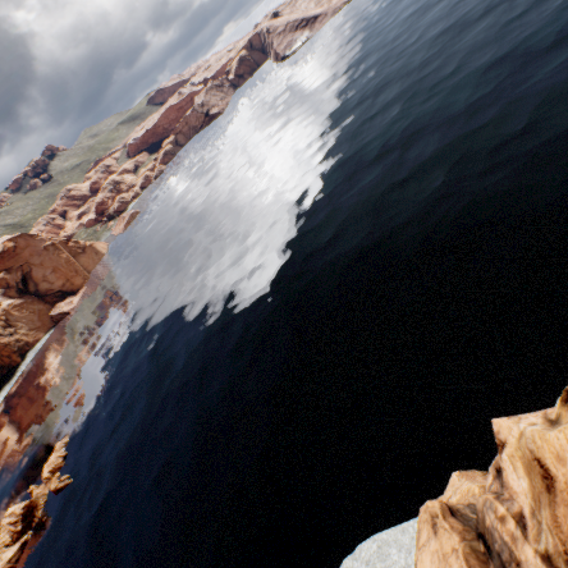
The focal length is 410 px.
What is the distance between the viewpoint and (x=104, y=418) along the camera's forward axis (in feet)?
163

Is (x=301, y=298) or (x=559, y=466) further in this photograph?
(x=301, y=298)

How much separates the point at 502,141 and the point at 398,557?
109ft

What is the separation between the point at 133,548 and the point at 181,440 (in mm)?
8516

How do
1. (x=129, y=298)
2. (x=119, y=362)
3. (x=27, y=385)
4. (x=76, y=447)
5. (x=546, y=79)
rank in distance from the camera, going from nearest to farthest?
(x=546, y=79) → (x=76, y=447) → (x=119, y=362) → (x=129, y=298) → (x=27, y=385)

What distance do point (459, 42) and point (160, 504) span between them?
211ft

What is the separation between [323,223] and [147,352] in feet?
93.3

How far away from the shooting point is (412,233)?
3596 centimetres

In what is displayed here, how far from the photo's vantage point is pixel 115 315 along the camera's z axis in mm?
71560

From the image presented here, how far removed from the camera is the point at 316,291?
1552 inches

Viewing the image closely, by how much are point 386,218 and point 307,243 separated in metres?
9.82

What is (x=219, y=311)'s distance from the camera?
160ft

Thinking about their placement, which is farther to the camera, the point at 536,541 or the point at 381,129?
the point at 381,129

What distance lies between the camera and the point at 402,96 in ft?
181

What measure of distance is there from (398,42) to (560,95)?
43729 millimetres

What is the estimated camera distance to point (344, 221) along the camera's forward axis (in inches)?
1736

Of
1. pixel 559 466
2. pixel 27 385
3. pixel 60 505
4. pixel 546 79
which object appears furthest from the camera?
pixel 27 385

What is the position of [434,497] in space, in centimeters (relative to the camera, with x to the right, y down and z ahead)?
(765, 1087, 2190)

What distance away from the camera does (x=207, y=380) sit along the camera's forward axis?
41.2 m

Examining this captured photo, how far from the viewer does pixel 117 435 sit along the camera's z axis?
45.3 meters

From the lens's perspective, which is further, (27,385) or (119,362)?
(27,385)

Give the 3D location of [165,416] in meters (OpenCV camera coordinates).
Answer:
(-12.13, 13.31, 41.78)

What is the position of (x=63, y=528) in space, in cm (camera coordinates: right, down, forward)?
(-2171, 2384, 4038)
